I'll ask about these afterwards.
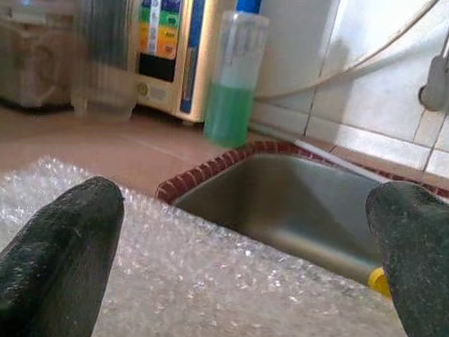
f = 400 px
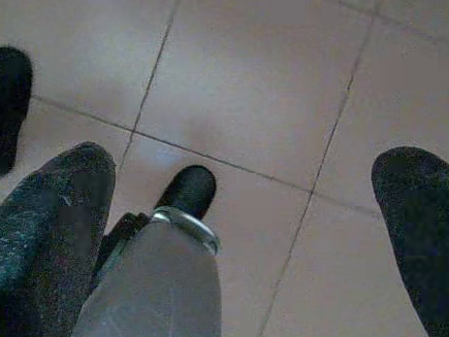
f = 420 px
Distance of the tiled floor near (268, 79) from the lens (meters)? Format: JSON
{"estimate_m": 0.644}
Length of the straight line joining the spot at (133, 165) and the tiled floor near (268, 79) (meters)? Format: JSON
{"estimate_m": 0.254}
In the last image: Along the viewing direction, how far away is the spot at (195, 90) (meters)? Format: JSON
{"estimate_m": 0.644}
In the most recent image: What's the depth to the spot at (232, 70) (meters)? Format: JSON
{"estimate_m": 0.639}
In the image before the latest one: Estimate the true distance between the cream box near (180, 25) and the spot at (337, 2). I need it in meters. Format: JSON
{"estimate_m": 0.250}
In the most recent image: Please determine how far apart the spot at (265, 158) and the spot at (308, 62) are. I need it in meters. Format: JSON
{"estimate_m": 0.165}
